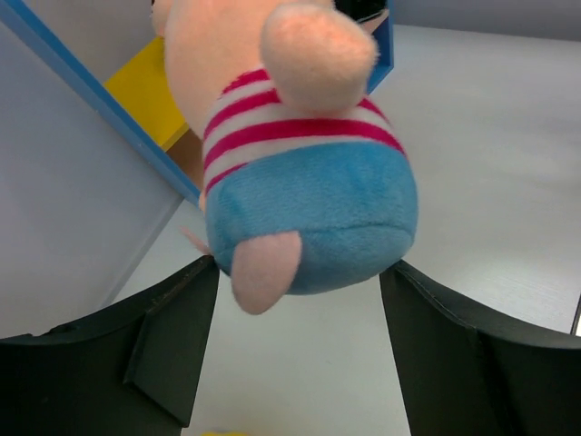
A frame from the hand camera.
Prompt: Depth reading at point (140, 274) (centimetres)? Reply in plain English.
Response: Close to 70.3 centimeters.

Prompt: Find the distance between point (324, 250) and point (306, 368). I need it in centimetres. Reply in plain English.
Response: About 49.1 centimeters, straight-line.

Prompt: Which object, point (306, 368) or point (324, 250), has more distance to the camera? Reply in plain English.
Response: Point (306, 368) is deeper.

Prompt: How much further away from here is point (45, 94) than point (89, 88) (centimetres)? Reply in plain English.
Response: It's 15.3 centimeters deeper.

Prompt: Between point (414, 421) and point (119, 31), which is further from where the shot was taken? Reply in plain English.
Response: That would be point (119, 31).

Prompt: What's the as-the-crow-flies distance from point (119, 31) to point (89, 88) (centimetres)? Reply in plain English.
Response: Looks like 28.5 centimeters.

